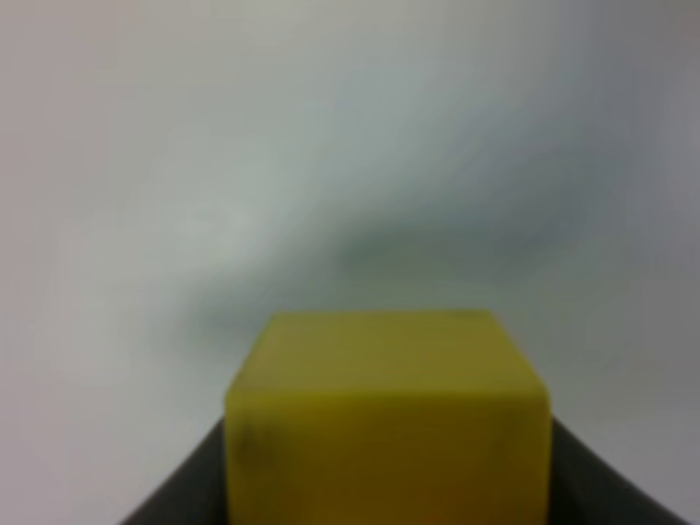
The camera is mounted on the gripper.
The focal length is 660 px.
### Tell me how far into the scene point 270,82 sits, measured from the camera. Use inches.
5.5 inches or so.

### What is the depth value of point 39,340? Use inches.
I'd estimate 6.1 inches.

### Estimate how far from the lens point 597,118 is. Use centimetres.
The depth is 14.1 centimetres.

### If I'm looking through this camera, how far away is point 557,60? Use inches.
The depth is 5.5 inches.

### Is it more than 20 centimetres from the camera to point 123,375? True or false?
false

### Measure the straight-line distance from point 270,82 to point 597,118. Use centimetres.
6.9 centimetres

